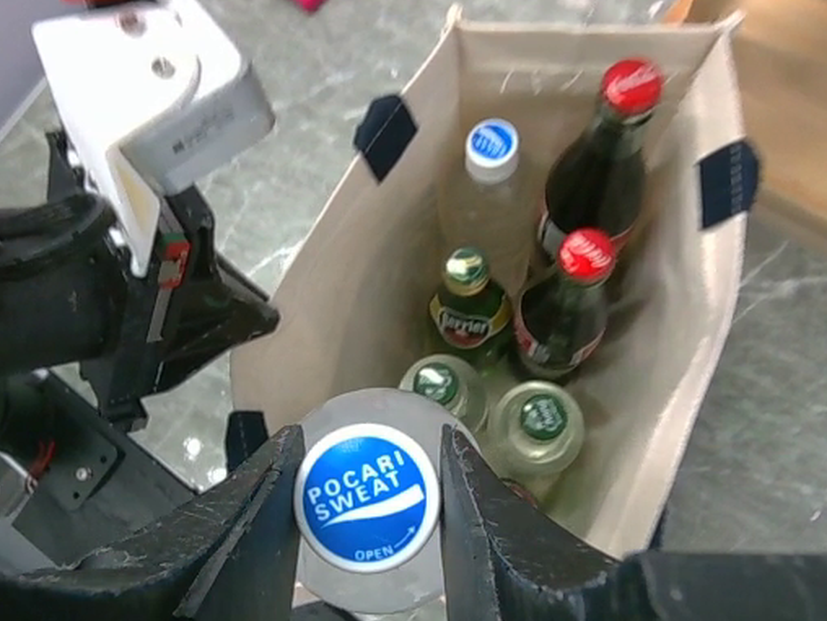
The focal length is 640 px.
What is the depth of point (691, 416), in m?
0.28
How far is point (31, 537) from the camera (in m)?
0.58
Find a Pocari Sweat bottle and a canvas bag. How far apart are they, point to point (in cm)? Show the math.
Pocari Sweat bottle: at (368, 501), depth ≈ 12.5 cm
Canvas bag: at (354, 294), depth ≈ 40.4 cm
Gap across the image ≈ 7.3 cm
Depth gap = 40.4 − 12.5 = 27.9 cm
Total distance = √(gap across the image² + depth gap²) = √(7.3² + 27.9²) = 28.8 cm
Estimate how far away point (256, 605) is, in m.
0.10
